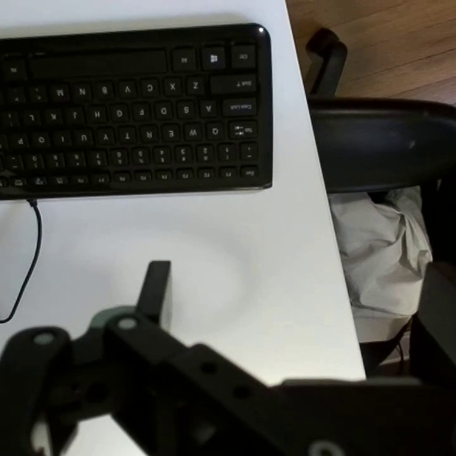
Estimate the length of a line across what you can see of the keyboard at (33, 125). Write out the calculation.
Actual size ≈ 13.7 cm
Endpoints: (30, 38), (37, 197)
Size in pixels = √((37 − 30)² + (197 − 38)²) = 159 px
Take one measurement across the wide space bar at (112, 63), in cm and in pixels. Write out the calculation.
Actual size ≈ 11.1 cm
Endpoints: (31, 68), (165, 61)
Size in pixels = √((165 − 31)² + (68 − 61)²) = 134 px
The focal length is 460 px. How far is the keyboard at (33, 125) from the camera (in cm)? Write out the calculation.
Depth = focal length × actual size ÷ size in pixels = 460 × 13.7 ÷ 159 = 39.6 cm
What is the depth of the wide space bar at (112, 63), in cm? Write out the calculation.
Depth = focal length × actual size ÷ size in pixels = 460 × 11.1 ÷ 134 = 38.1 cm
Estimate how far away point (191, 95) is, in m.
0.385
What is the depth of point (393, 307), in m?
0.700
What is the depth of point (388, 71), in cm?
106.4
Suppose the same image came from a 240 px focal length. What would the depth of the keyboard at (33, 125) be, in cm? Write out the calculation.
Depth = focal length × actual size ÷ size in pixels = 240 × 13.7 ÷ 159 = 20.7 cm
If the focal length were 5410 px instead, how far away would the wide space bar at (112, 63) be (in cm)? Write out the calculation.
Depth = focal length × actual size ÷ size in pixels = 5410 × 11.1 ÷ 134 = 448.1 cm
